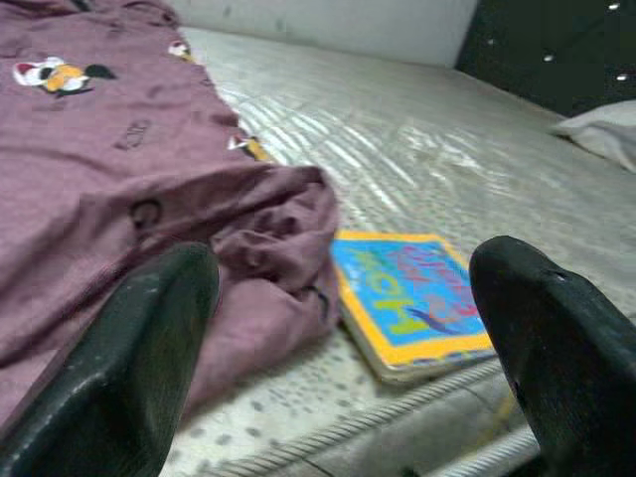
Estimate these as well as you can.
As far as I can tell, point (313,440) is 24.0 centimeters from the camera.
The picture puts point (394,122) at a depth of 84.8 centimeters.
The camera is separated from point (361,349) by 30.7 centimeters.
